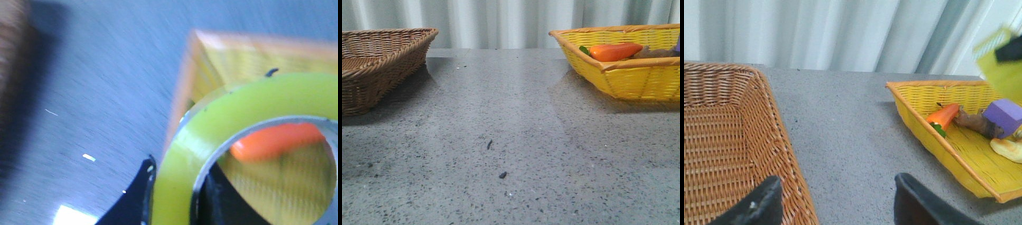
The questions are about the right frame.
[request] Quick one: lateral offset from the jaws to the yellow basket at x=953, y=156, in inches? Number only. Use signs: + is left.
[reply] -7
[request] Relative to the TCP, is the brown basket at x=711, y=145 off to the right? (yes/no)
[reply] No.
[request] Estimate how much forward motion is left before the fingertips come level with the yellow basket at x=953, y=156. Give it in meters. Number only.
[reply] 0.28
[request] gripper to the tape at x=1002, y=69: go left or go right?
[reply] right
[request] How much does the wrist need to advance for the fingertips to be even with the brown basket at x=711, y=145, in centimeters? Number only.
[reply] 25
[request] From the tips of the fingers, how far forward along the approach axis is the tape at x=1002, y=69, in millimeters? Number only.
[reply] 197
